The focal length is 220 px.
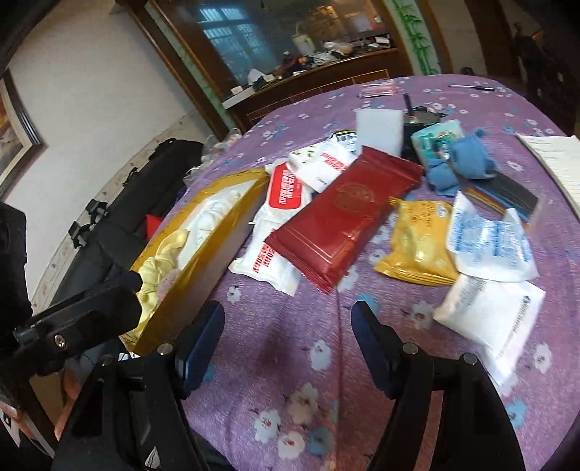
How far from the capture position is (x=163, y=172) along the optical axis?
120.8cm

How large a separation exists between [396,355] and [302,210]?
0.161 meters

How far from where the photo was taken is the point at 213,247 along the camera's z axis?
230 mm

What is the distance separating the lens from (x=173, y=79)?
1.316 m

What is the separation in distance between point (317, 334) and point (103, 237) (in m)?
1.254

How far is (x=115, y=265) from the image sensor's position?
0.901 metres

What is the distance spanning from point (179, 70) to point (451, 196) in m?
1.871

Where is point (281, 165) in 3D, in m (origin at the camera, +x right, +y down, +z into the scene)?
(-0.008, -0.102, 0.273)

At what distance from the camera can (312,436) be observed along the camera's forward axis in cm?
9.5

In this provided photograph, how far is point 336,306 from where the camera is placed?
0.160 metres

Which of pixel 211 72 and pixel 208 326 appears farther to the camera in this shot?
pixel 211 72

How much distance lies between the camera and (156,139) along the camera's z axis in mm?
1324

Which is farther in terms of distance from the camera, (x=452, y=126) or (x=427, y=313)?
(x=452, y=126)

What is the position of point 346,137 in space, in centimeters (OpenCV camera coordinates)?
(8.9, -16.2, 30.3)

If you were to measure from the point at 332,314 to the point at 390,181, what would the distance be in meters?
0.140

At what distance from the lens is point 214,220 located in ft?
0.934

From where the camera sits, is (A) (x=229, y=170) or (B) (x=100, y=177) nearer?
(A) (x=229, y=170)

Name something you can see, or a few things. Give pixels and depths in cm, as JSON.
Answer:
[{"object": "tray", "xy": [217, 232], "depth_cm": 23.3}, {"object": "black bag", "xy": [144, 188], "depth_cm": 111.9}]
